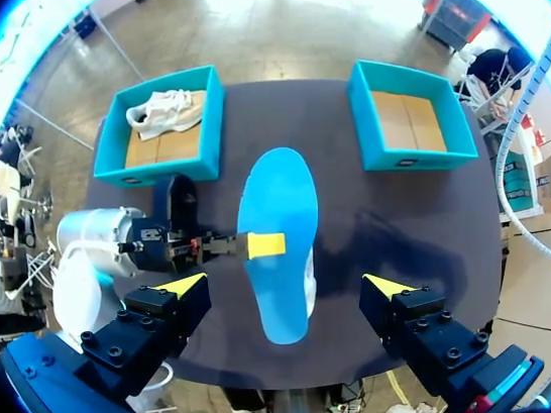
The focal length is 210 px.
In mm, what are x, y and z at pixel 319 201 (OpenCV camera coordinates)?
(115, -13, 550)

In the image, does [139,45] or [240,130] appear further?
[139,45]

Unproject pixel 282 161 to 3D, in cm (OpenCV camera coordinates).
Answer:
(0.7, -5.3, 24.3)

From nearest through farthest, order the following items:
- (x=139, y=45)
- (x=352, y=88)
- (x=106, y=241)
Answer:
(x=106, y=241) < (x=352, y=88) < (x=139, y=45)

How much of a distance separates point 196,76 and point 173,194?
47.4cm

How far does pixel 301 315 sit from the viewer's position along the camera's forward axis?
0.796ft

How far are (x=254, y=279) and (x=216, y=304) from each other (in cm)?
37.1

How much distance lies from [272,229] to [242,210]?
4.0 centimetres

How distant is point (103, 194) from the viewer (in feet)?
1.91

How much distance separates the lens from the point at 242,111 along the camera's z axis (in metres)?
0.60

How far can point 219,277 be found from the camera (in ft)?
1.74

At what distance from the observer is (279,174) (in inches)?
9.45

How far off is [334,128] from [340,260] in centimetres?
37.4

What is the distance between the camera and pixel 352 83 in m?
0.53

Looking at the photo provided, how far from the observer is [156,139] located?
594 millimetres

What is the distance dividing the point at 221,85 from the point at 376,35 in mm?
2289

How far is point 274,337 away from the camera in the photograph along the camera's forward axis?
0.825ft

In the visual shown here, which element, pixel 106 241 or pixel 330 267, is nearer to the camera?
pixel 106 241

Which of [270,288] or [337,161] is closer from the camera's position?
[270,288]

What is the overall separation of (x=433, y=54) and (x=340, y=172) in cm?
275.3

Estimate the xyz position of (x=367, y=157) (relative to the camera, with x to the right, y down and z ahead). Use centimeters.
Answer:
(24.5, -13.1, 51.8)

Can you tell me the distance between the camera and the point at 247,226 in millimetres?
231

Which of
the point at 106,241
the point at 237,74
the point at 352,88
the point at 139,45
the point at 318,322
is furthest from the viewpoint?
the point at 139,45
